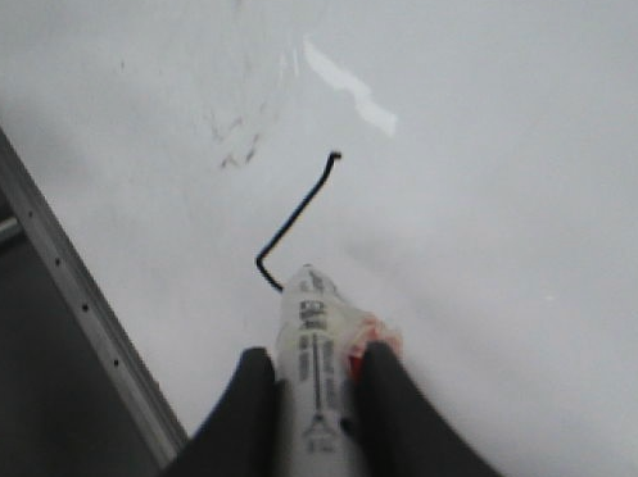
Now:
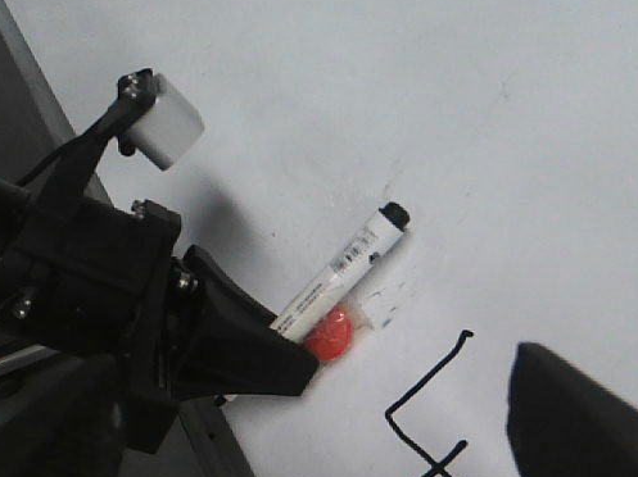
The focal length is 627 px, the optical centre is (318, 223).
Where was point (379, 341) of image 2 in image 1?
[244, 179]
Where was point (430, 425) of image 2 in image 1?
[303, 266]
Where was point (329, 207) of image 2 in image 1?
[176, 22]
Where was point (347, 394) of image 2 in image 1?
[215, 244]
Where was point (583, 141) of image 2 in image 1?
out of view
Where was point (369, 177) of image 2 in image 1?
out of view
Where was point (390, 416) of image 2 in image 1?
[261, 263]
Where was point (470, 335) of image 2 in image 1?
[338, 157]
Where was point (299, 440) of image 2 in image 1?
[172, 300]
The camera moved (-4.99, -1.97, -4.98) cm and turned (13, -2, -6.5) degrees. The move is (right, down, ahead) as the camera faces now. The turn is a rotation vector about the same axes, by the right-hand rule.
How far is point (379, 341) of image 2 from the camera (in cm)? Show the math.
In image 1: (244, 179)
Lens distortion: small
Corrected for the turn = (244, 179) rotated by (-13, 2, 6.5) degrees = (263, 315)
Disparity in x = 263 − 379 = -116 px
Pixels from centre = 263 − 318 = -55 px
Depth = (focal length × move right − pixels from centre × move ahead) / disparity = (627 × (-4.99) − (-55) × (-4.98)) / (-116) = (-3128.73 − 273.9) / (-116) = -3402.63 / (-116) = 29.3 cm
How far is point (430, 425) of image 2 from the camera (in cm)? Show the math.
In image 1: (303, 266)
Lens distortion: small
Corrected for the turn = (303, 266) rotated by (-13, 2, 6.5) degrees = (311, 413)
Disparity in x = 311 − 430 = -119 px
Pixels from centre = 311 − 318 = -7 px
Depth = (focal length × move right − pixels from centre × move ahead) / disparity = (627 × (-4.99) − (-7) × (-4.98)) / (-119) = (-3128.73 − 34.86) / (-119) = -3163.59 / (-119) = 26.6 cm
